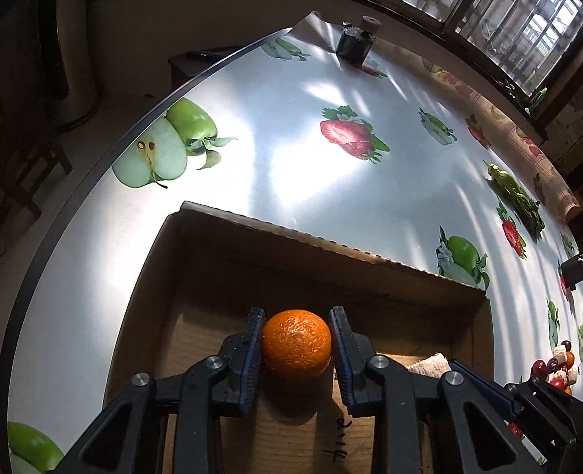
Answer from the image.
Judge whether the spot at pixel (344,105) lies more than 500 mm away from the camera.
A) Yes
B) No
B
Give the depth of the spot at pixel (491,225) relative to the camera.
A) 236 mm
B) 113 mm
A
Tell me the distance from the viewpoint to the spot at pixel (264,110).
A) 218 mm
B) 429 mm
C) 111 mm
A
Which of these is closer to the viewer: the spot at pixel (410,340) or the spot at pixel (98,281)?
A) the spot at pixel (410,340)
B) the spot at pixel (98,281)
B
